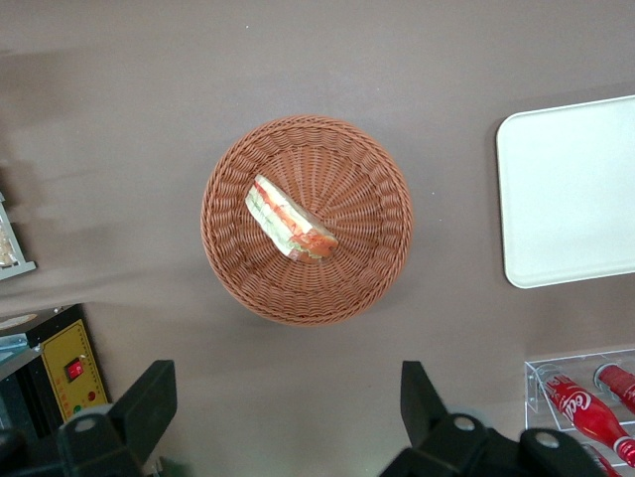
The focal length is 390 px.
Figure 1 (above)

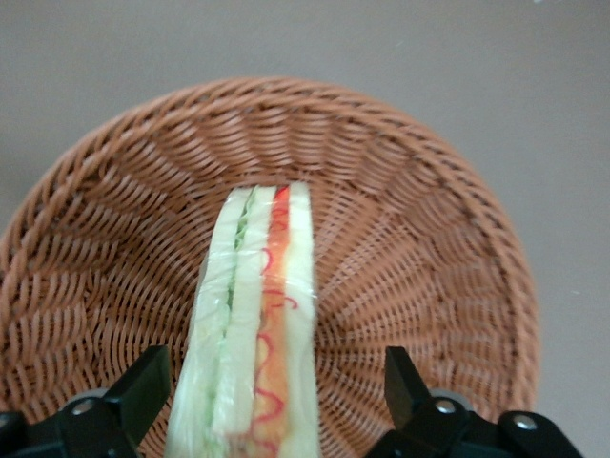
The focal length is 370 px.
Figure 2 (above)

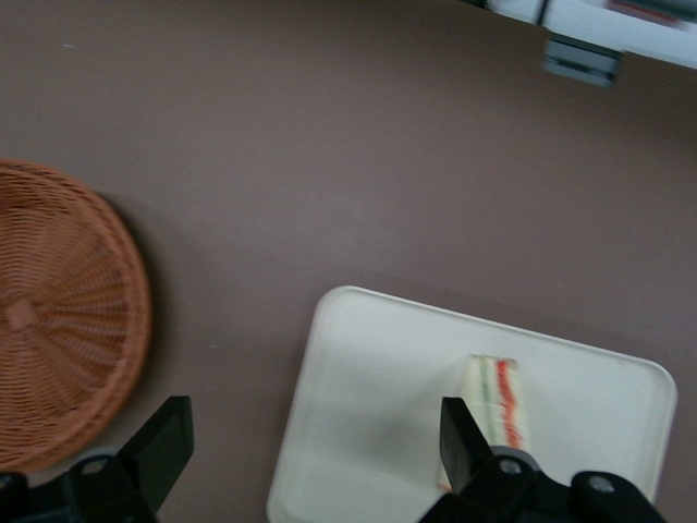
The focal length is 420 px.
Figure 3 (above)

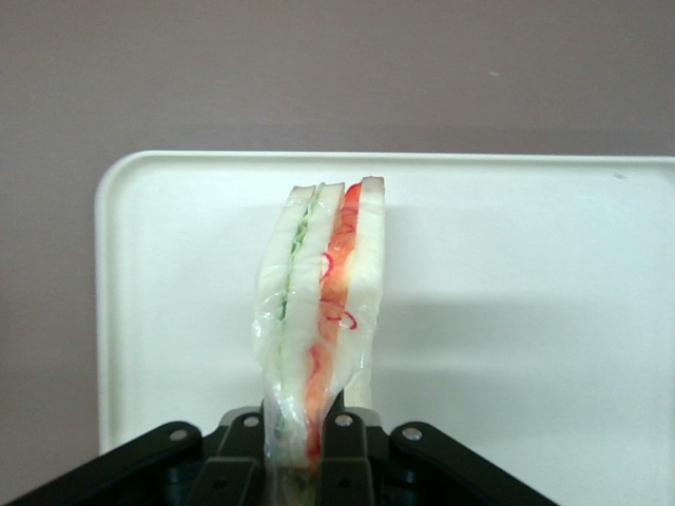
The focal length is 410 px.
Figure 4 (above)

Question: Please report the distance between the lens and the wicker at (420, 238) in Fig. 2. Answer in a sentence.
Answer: The range from the camera to the wicker at (420, 238) in Fig. 2 is 0.234 meters.

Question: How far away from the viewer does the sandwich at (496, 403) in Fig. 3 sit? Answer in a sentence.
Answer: The sandwich at (496, 403) in Fig. 3 appears at a camera distance of 0.307 meters.

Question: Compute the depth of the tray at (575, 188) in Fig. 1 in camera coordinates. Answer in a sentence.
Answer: The estimated depth of the tray at (575, 188) in Fig. 1 from the camera is 0.578 meters.

